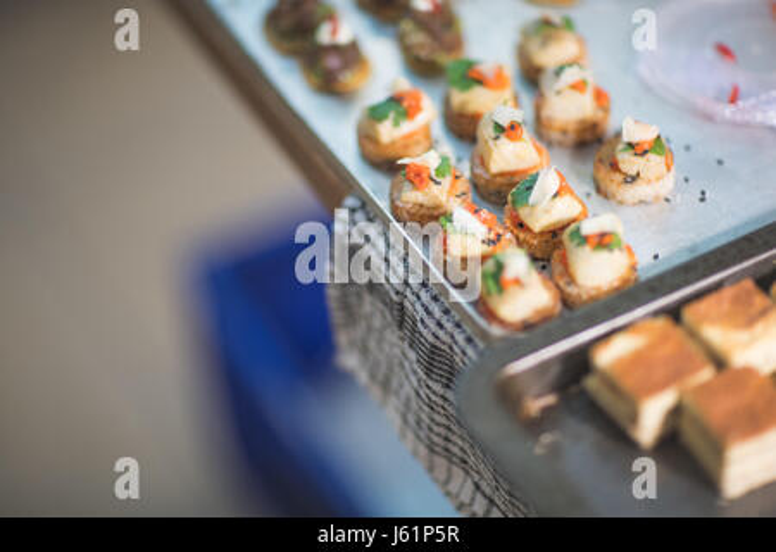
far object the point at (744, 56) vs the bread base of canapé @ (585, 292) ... point at (744, 56)
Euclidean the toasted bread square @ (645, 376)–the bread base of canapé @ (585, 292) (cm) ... 6.6
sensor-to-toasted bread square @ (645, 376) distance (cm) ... 57.2
